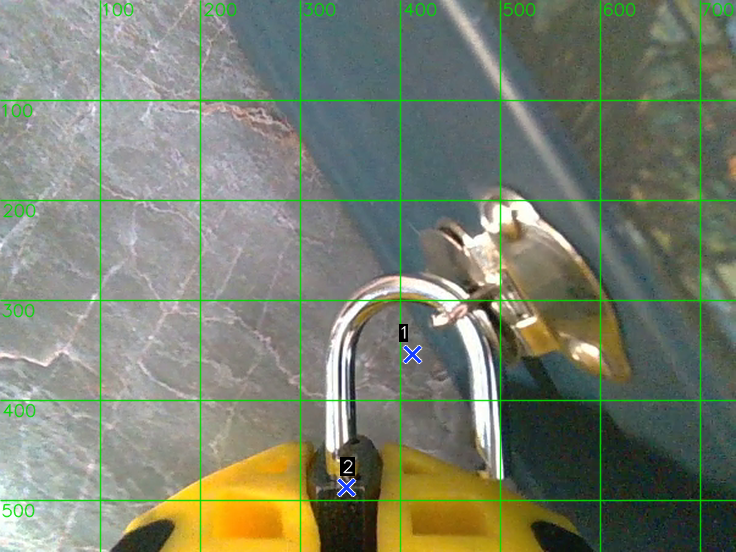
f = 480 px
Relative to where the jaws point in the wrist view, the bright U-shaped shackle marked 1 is 1.1 centimeters up.
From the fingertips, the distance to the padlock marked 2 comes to 2.5 centimeters.
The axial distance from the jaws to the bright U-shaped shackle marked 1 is 2.3 centimeters.
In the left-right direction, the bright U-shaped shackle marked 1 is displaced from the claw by 1.4 centimeters right.
